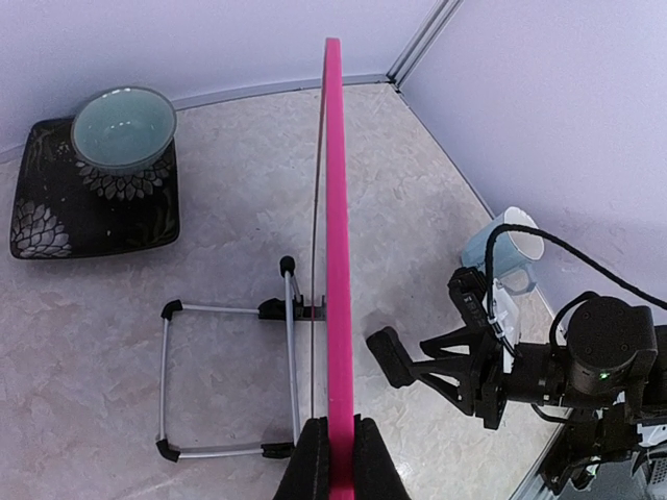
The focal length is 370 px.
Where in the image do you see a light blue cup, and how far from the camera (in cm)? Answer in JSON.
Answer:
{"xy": [503, 252], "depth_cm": 45.9}

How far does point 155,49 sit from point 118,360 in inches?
14.61

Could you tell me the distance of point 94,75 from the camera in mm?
353

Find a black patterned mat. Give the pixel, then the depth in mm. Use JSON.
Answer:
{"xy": [47, 214], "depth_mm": 316}

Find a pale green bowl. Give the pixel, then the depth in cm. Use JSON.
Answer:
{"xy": [124, 127], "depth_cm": 36.6}

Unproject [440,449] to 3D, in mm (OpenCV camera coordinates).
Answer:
(129, 242, 391)

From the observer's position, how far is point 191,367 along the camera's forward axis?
331 mm

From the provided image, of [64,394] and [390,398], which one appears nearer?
[64,394]

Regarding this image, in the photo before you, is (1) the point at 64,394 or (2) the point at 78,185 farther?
(2) the point at 78,185

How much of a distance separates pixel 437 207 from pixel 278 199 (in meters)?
0.27

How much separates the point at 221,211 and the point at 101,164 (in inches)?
6.06

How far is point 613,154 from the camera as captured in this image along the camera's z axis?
47.5cm

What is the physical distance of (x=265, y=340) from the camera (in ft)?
1.23

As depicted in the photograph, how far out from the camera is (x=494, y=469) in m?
0.41

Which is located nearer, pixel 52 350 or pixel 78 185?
pixel 52 350

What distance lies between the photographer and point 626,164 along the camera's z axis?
461mm

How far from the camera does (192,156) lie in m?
0.44

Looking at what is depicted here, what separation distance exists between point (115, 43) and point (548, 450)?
83.0cm

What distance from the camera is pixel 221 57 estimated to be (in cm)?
46.3

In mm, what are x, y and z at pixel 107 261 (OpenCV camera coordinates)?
(-239, 12, 338)
